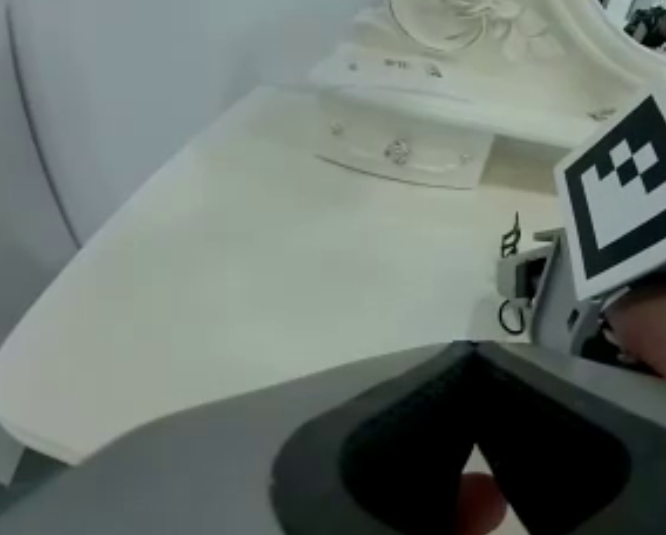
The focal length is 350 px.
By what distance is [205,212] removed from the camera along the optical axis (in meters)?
0.300

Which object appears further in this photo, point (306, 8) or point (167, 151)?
point (167, 151)

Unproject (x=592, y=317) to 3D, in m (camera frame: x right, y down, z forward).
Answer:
(0.086, 0.023, 0.103)

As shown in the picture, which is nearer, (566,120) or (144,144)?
(566,120)

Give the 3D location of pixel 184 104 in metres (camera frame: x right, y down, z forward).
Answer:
(-0.241, -0.232, 0.527)

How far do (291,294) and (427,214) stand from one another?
141 mm

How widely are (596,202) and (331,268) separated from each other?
0.193 metres

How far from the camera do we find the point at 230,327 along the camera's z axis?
23.6 cm

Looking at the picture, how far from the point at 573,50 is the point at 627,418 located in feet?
1.328

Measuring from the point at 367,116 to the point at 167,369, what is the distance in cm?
24.2

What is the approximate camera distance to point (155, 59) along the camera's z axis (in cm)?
48.8

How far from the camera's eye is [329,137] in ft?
1.093

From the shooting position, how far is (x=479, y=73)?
336 mm

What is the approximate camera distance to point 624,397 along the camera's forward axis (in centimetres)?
6.2

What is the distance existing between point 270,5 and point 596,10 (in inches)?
15.57

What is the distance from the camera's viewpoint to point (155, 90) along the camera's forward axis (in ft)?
1.724

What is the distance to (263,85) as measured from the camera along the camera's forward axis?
464mm

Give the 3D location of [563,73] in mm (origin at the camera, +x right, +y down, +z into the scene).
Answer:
(254, -218, 302)

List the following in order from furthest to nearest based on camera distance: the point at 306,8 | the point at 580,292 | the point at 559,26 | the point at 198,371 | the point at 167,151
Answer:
the point at 167,151
the point at 306,8
the point at 559,26
the point at 198,371
the point at 580,292

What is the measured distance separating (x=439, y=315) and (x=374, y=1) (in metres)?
0.354

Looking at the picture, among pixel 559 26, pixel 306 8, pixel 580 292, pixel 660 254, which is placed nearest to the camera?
pixel 660 254

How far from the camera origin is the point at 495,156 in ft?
1.266

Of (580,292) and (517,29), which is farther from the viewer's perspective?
(517,29)
